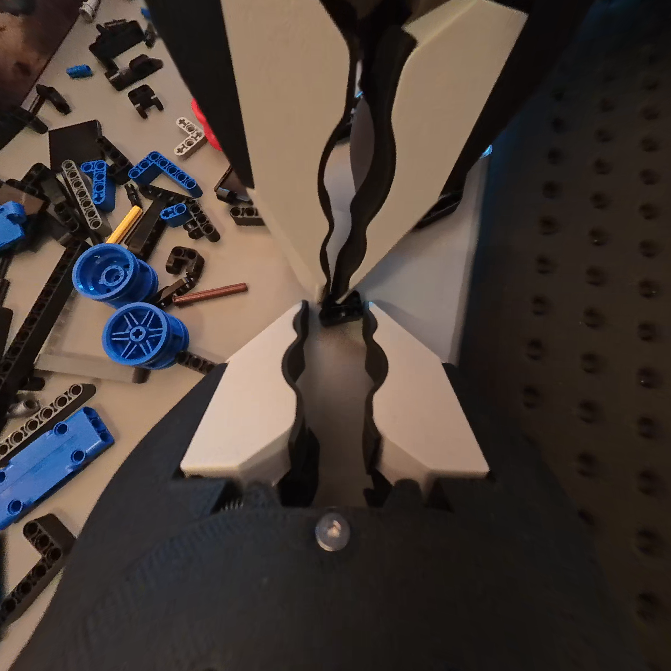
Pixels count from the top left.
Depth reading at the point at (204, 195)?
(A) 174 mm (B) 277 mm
(A) 174 mm
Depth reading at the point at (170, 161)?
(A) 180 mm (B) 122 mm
(A) 180 mm
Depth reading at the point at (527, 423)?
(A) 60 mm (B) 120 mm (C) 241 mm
(B) 120 mm
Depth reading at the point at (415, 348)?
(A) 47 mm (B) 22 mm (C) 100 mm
(C) 100 mm
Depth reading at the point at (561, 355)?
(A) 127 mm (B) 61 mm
(A) 127 mm
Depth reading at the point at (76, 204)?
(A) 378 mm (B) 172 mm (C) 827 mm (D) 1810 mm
(B) 172 mm
